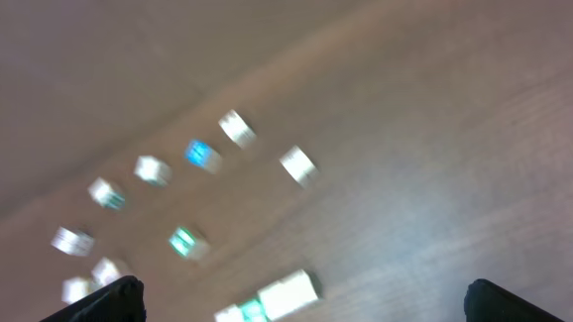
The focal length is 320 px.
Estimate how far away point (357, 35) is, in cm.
47.9
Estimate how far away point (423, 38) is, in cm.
43.9
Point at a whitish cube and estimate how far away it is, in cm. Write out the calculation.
Pixel: (296, 162)
Opposite edges: (289, 174), (307, 158)
Span in the image = √((307 − 289)² + (174 − 158)²) = 24 px
Physical span ≈ 3.0 cm
Depth = focal length × physical span / span in the image = 320 × 3.0 / 24 = 40.0 cm
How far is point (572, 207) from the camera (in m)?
0.316
